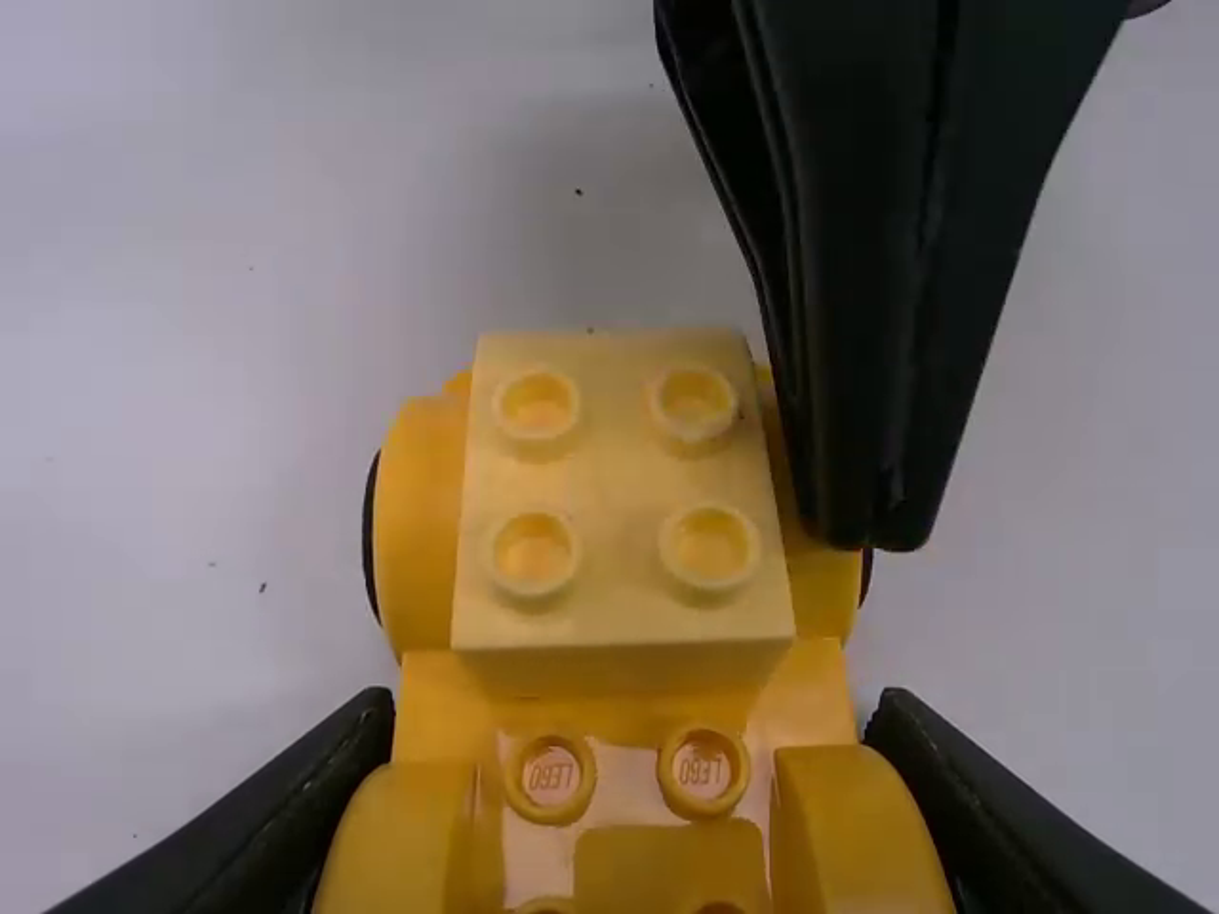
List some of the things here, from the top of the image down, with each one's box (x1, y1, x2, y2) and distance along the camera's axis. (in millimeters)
1. pale yellow toy brick: [451, 329, 794, 695]; 74 mm
2. pale yellow toy brick: [573, 819, 771, 914]; 75 mm

